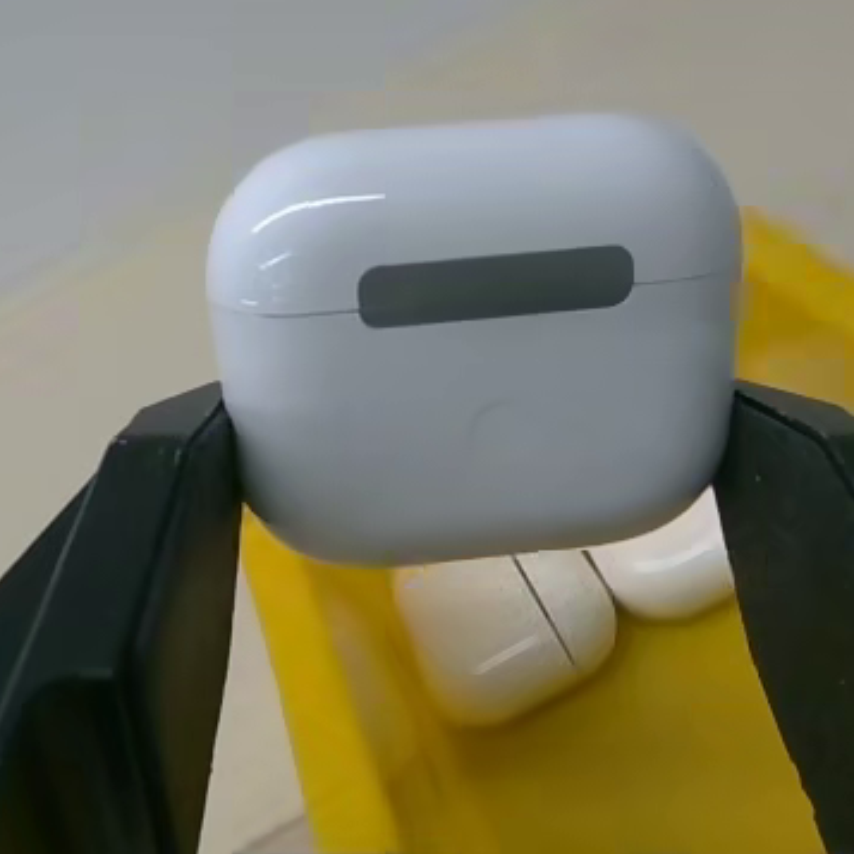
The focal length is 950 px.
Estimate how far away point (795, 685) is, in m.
0.078
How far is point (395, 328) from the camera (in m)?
0.084
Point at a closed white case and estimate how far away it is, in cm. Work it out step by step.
Location: (477, 336)
Opposite edges: (219, 359), (732, 322)
Size in the image = √((732 - 219)² + (359 - 322)²) = 514 px
True size ≈ 4.7 cm
Distance from the camera = focal length · true size / size in the image = 950 · 4.7 / 514 = 8.7 cm
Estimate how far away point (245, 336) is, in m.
0.084
